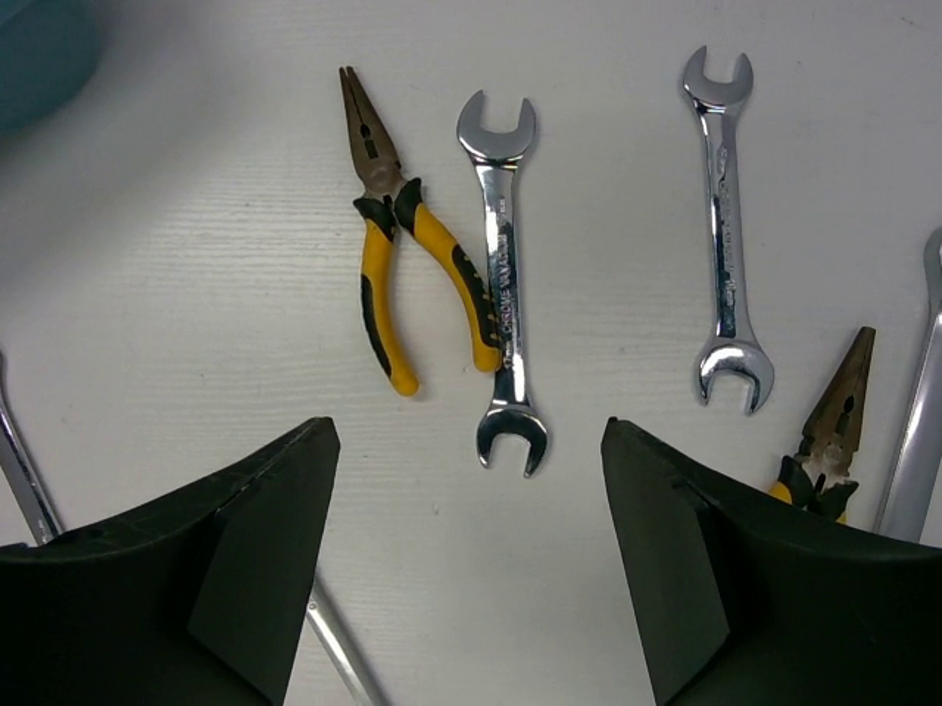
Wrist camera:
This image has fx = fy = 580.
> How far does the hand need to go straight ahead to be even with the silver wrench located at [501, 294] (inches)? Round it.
5
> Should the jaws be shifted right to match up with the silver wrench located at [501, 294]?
yes
